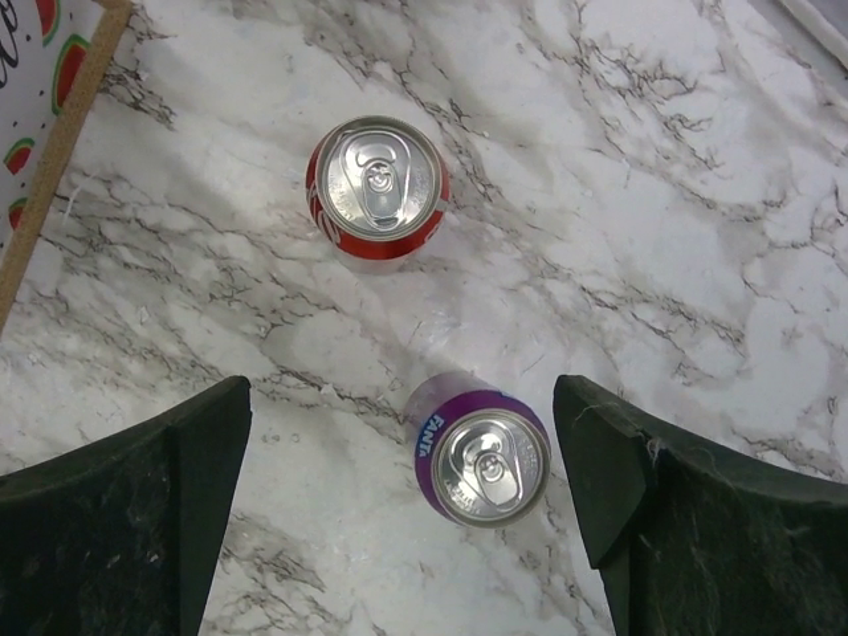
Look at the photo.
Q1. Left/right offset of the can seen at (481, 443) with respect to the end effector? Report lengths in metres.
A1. It comes to 0.031 metres to the right.

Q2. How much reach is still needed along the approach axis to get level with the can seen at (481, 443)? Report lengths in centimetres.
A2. Roughly 2.3 centimetres.

